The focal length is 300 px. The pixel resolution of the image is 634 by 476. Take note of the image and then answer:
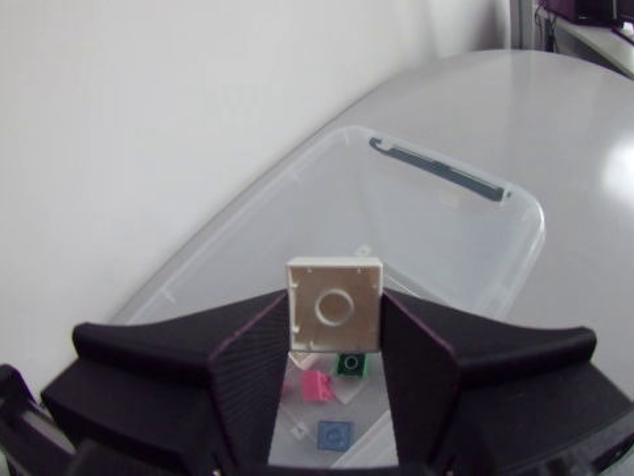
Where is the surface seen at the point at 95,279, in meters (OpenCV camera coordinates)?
(-0.396, 0.082, 0.427)

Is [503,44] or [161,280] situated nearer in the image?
[161,280]

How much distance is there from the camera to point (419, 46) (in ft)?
2.128

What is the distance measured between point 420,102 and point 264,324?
0.587 meters

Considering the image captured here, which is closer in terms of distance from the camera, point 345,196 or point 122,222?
point 345,196

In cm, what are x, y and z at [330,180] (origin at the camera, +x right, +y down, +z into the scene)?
(1.2, -5.1, 26.2)

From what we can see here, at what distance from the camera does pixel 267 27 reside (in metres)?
0.407

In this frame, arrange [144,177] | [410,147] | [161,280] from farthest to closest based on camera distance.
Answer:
[161,280] → [144,177] → [410,147]

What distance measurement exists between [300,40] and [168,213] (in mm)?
388

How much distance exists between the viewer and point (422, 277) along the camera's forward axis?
32.4 cm

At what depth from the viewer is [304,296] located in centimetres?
9.9

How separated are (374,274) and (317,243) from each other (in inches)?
7.60

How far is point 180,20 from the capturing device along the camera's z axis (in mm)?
319

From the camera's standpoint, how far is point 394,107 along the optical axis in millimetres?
546

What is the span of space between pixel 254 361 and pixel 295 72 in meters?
0.538

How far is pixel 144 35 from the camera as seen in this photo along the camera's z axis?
0.981 ft

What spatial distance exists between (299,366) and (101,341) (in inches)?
11.96

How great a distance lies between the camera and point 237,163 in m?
0.516

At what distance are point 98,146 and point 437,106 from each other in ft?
1.960

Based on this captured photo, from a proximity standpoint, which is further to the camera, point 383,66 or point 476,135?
point 383,66

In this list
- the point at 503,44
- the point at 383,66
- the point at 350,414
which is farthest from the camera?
the point at 503,44

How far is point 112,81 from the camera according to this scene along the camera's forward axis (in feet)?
1.008

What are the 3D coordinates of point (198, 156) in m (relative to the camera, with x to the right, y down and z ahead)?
(-0.200, -0.133, 0.462)
